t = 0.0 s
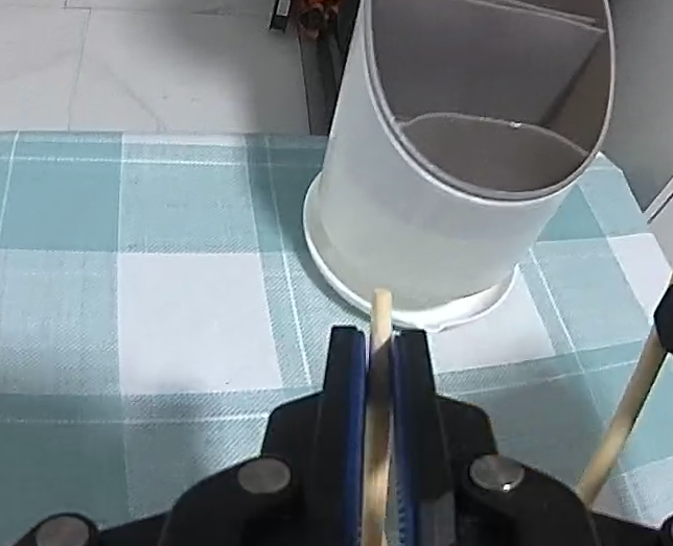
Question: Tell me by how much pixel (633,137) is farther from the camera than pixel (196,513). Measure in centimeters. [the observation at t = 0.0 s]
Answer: 39.7 cm.

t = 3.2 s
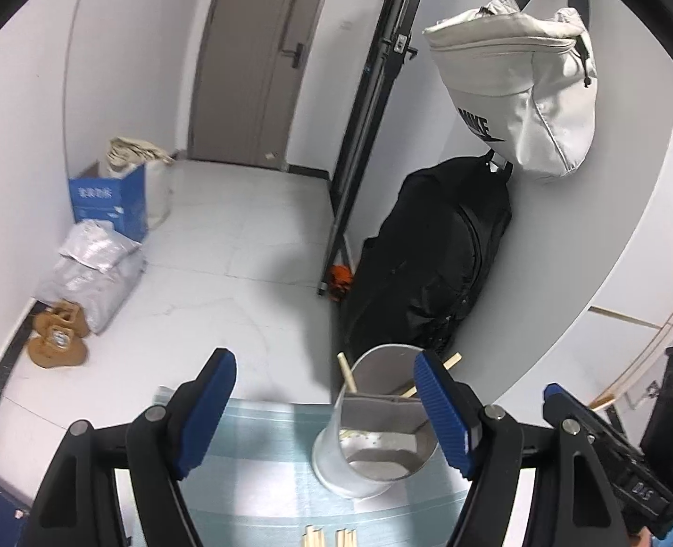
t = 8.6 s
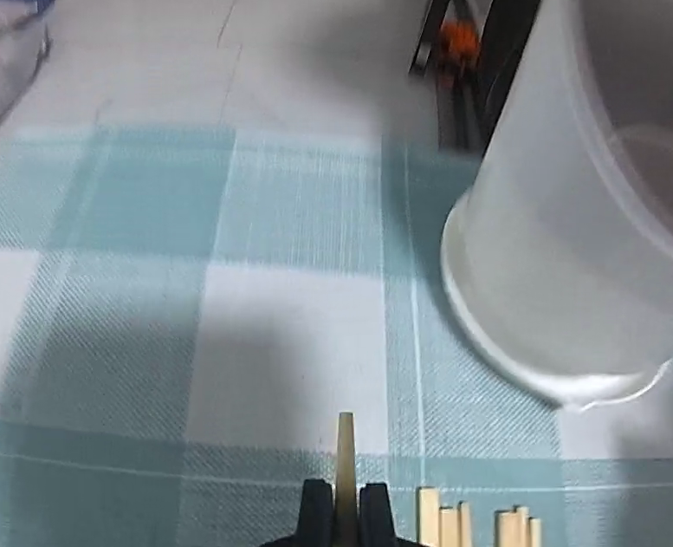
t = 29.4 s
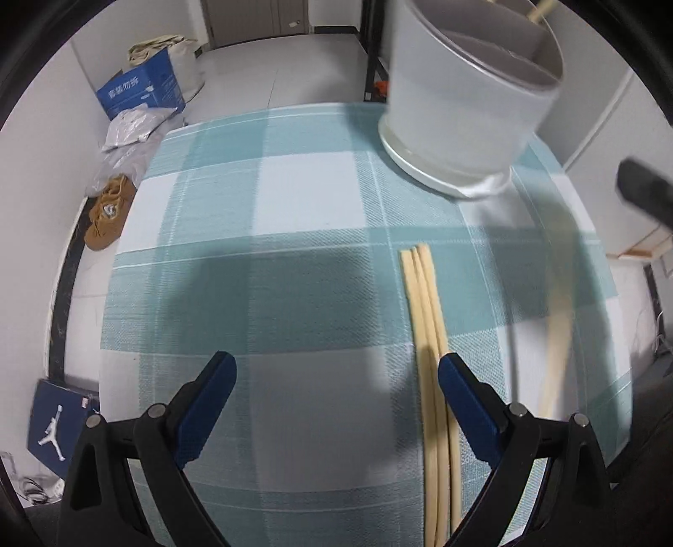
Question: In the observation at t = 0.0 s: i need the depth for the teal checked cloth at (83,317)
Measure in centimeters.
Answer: 27.1 cm.

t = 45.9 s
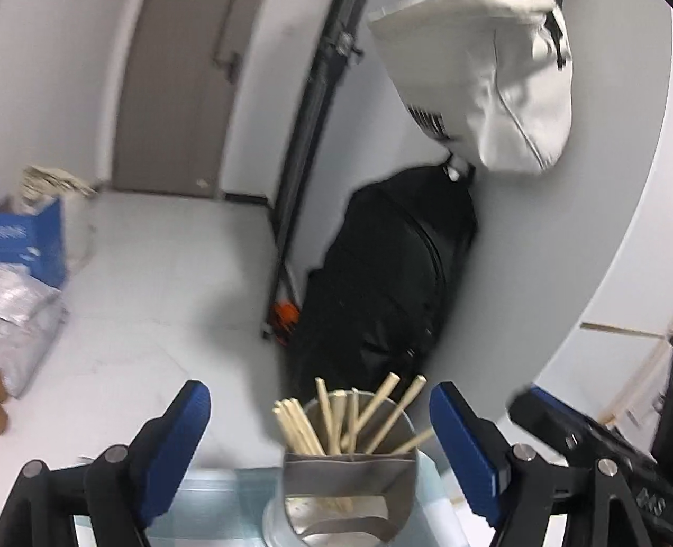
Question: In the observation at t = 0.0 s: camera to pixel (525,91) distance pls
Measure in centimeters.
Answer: 26.8 cm.

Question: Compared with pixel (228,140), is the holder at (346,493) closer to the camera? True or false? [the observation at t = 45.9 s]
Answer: True.

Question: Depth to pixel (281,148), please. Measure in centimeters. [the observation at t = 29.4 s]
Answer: 18.4 cm.

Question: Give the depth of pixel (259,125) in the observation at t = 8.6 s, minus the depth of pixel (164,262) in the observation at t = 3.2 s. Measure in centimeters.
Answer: -20.1 cm.

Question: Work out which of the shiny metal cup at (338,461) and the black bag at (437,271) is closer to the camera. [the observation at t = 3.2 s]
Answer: The shiny metal cup.

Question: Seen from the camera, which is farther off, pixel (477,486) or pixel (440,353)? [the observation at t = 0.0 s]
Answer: Pixel (440,353).

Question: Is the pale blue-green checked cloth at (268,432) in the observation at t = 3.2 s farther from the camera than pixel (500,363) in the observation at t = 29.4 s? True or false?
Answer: True.

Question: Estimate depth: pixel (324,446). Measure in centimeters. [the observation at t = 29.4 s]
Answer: 11.2 cm.

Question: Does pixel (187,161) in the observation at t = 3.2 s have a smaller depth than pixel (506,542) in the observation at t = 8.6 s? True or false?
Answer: False.

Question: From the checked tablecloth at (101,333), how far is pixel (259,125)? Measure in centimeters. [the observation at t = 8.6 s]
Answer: 74.1 cm.

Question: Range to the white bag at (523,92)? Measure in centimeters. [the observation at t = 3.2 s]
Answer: 21.7 cm.

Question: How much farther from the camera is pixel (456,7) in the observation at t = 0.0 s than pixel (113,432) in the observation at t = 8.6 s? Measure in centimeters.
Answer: 6.4 cm.

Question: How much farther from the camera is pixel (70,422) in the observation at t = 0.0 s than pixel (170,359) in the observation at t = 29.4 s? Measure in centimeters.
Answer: 12.0 cm.

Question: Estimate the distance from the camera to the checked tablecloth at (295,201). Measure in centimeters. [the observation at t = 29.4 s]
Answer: 16.4 cm.

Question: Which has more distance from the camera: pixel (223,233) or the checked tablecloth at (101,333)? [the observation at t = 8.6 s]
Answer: Pixel (223,233).

